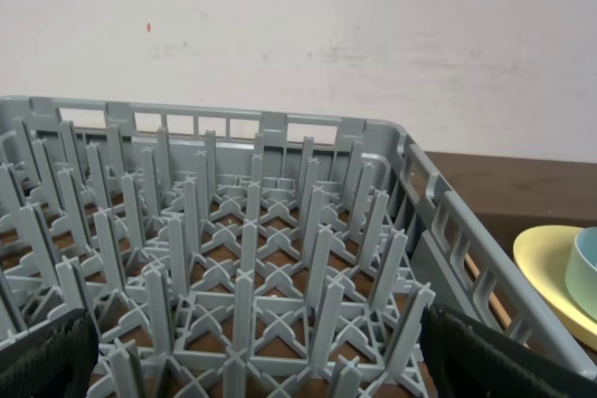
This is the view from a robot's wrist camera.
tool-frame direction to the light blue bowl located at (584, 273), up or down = down
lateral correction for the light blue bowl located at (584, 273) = right
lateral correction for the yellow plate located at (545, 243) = right
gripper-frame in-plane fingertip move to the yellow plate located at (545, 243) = right by 30.6 cm / down by 13.8 cm
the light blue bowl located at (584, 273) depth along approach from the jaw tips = 17.4 cm
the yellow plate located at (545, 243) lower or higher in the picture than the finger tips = higher
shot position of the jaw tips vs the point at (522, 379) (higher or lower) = higher
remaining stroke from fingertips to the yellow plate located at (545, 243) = 25.0 cm
